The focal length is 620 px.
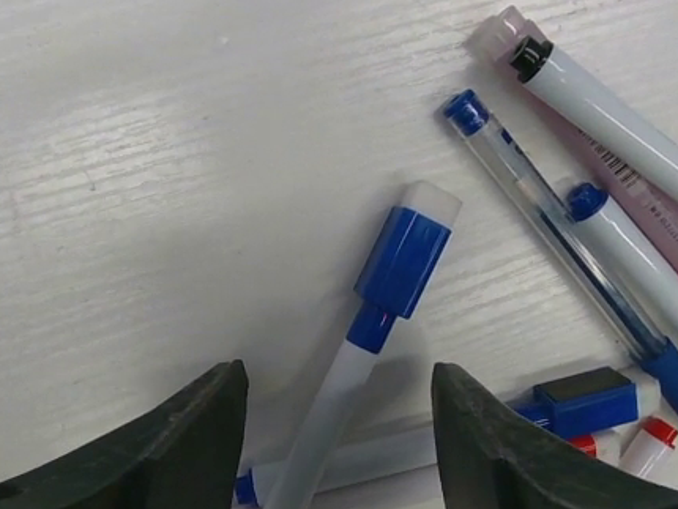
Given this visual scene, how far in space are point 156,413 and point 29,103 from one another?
0.240ft

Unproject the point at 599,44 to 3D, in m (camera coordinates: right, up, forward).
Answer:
(0.061, 0.049, 0.145)

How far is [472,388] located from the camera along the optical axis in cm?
11.7

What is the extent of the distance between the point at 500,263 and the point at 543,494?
3.67 inches

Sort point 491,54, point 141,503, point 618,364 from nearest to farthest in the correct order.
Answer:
1. point 141,503
2. point 491,54
3. point 618,364

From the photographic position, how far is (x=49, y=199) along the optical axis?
13.8 centimetres

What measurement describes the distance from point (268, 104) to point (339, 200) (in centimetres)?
2.6

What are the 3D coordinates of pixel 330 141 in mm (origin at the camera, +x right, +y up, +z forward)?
(-2, 25, 142)

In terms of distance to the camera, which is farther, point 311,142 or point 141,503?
point 311,142

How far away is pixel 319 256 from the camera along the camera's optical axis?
147 millimetres

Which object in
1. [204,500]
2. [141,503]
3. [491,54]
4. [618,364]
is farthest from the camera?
[618,364]

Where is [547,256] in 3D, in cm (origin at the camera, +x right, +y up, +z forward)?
(5.3, 0.0, 15.4)

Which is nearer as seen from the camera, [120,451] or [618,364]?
[120,451]

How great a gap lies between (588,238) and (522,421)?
2.60 inches

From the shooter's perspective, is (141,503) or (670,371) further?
(670,371)

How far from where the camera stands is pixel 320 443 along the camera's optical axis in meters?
0.14

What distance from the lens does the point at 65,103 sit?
0.13 m

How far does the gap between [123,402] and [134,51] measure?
0.08 meters

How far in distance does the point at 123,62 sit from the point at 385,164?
0.06m

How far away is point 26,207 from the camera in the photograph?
0.14 m

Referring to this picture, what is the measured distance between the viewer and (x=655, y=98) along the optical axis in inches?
5.88

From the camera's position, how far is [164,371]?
0.15 m

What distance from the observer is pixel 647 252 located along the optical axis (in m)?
0.15
